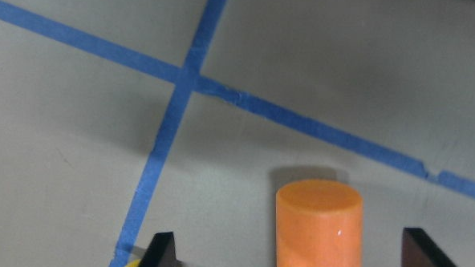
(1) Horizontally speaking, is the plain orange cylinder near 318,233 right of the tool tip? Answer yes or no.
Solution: yes
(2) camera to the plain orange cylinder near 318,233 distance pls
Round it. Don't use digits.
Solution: eight inches
